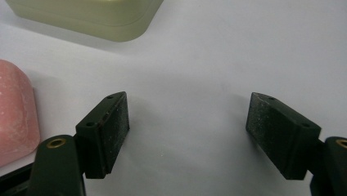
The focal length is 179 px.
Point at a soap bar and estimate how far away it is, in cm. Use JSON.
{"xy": [14, 110], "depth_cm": 8.4}
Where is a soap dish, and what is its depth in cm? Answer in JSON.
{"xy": [94, 15], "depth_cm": 12.0}
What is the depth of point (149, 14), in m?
0.138
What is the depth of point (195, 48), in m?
0.133
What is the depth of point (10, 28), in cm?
14.2
